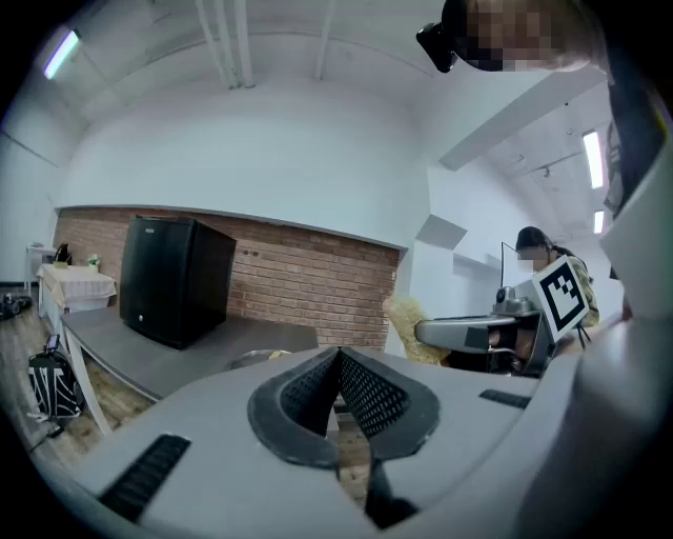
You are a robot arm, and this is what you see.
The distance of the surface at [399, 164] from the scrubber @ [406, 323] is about 1414 mm.
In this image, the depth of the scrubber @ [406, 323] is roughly 176 mm.
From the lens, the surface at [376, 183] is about 1086 mm away.
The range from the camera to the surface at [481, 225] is 1293 mm.
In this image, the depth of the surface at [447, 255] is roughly 1112 mm.
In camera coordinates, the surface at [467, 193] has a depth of 1276 mm.
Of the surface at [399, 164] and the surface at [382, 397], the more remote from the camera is the surface at [399, 164].
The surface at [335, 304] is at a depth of 1111 mm.
